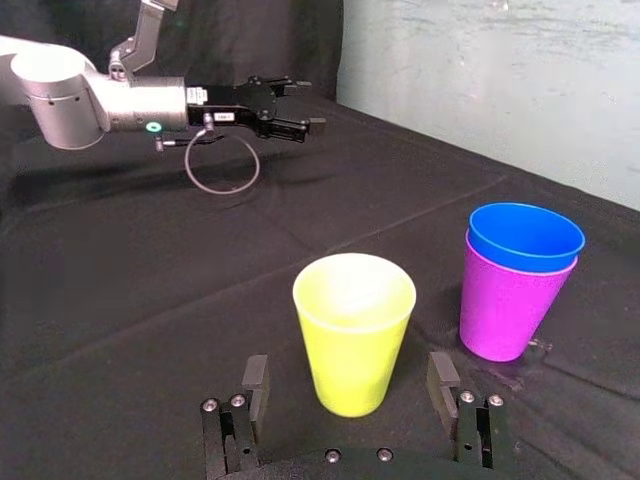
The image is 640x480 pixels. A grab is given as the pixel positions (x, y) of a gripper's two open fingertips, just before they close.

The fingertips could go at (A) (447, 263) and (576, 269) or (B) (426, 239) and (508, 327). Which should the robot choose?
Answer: A

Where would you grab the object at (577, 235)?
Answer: [[446, 248], [587, 287]]

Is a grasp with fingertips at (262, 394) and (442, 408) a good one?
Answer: No

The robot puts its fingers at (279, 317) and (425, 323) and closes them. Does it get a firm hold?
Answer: Yes

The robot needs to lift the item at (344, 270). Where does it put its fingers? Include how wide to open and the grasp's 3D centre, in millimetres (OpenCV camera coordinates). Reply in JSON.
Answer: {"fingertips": [[277, 323], [427, 331]], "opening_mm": 84, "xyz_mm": [16, 46, 222]}

